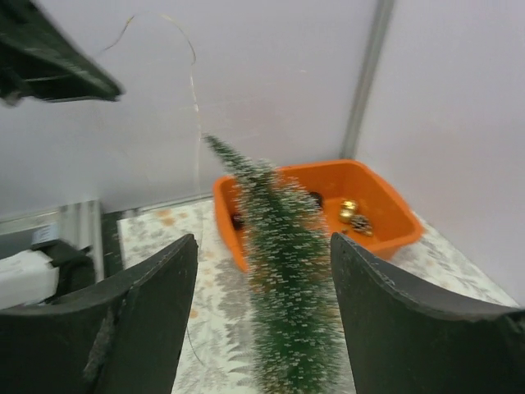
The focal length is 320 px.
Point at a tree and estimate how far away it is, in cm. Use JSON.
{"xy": [298, 345], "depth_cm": 35.1}
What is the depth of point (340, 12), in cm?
72.9
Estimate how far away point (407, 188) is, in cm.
84.5
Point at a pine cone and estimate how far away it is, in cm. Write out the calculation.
Location: (359, 222)
Edges: (350, 220), (370, 227)
Apparent size = √((370 − 350)² + (227 − 220)²) = 21 px
Actual size ≈ 4.8 cm
Distance from the camera = focal length × actual size / apparent size = 320 × 4.8 / 21 = 73.1 cm
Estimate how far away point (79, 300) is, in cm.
7.3
